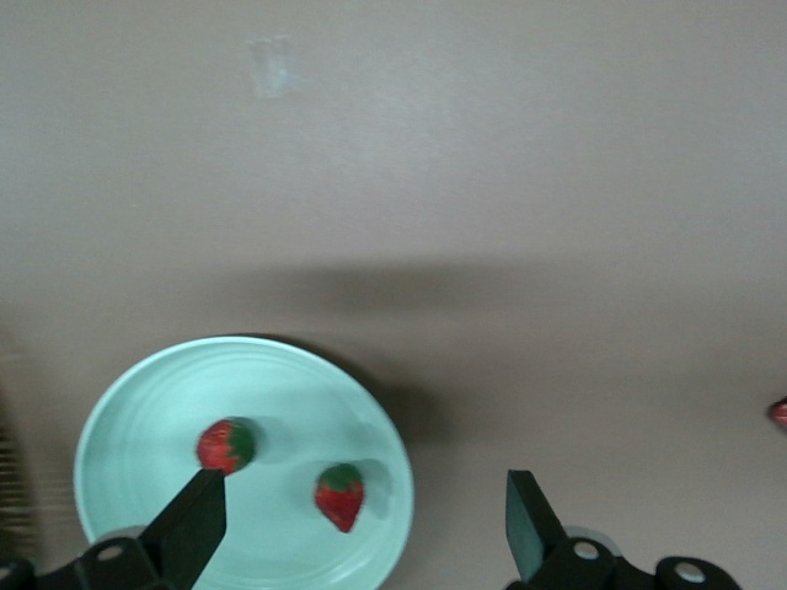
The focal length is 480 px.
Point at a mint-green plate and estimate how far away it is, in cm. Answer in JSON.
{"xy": [317, 420], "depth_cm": 29.2}
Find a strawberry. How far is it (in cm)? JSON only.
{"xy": [340, 484], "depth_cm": 27.8}
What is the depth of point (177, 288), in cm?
28.1
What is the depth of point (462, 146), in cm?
26.4
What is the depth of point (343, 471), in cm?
28.7
